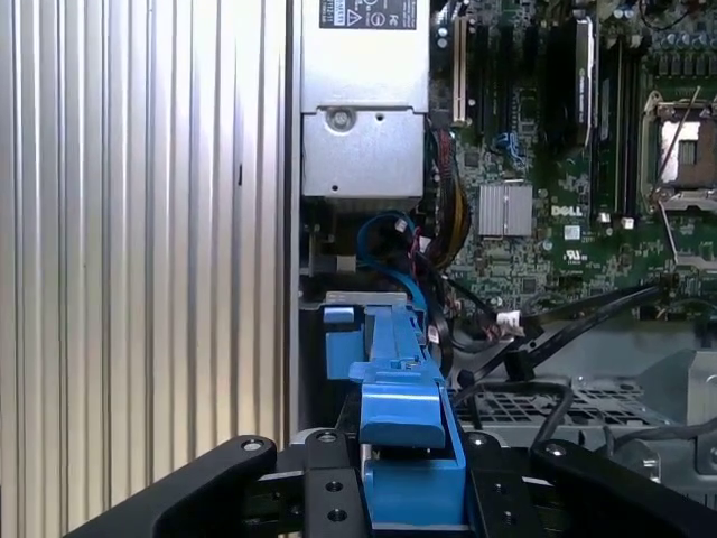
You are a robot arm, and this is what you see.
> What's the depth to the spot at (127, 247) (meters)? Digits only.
0.397
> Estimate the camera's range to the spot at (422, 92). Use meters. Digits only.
0.226
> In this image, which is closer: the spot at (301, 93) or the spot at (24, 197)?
spot at (301, 93)
